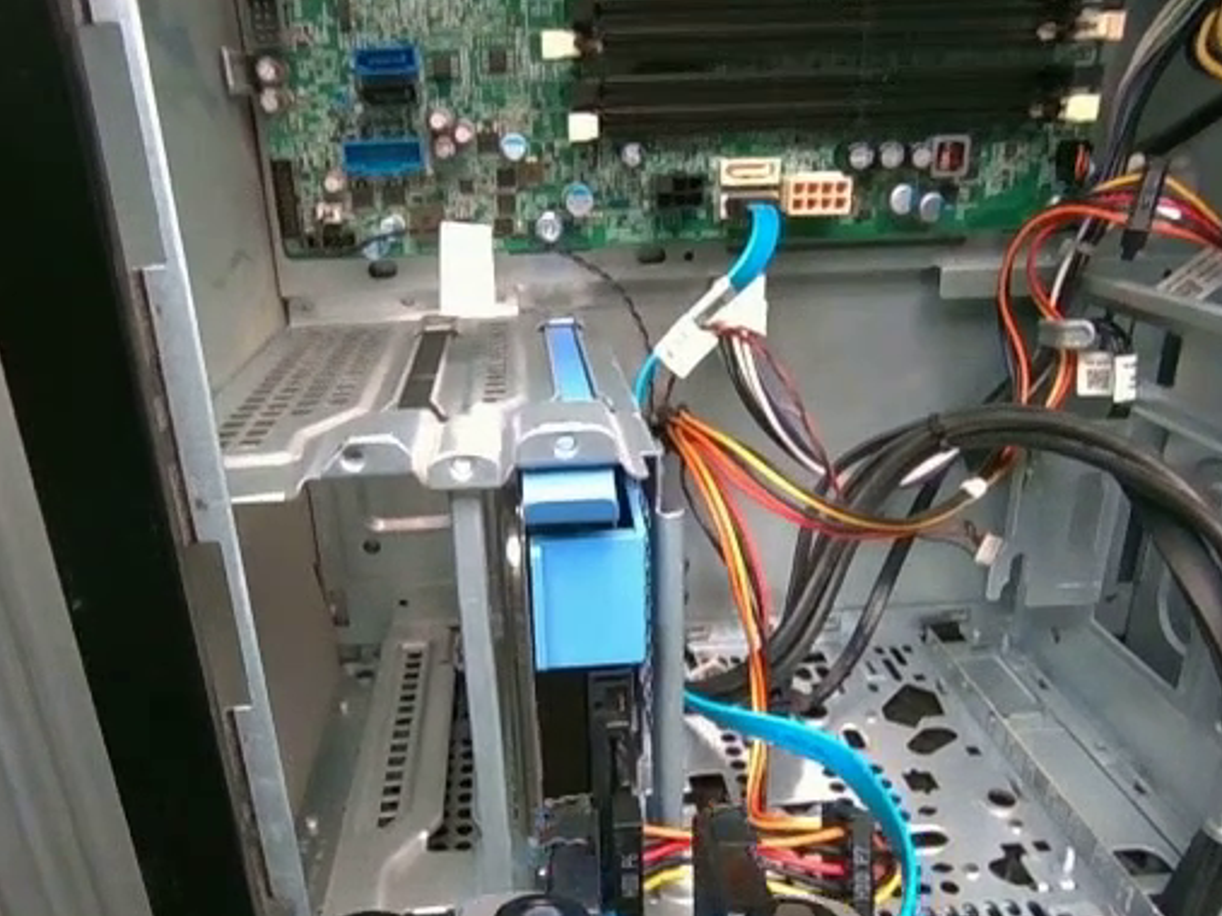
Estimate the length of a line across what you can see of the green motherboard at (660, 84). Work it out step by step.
True size ≈ 23.8 cm
Opposite edges: (249, 84), (1097, 84)
Apparent size = 1097 - 249 = 848 px
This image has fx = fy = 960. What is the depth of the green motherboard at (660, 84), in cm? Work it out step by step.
Depth = focal length * true size / apparent size = 960 * 23.8 / 848 = 26.9 cm
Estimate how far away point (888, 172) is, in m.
0.287
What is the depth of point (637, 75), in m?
0.269
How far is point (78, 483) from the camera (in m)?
0.145
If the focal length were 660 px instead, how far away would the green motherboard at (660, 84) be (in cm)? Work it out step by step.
Depth = focal length * true size / apparent size = 660 * 23.8 / 848 = 18.5 cm
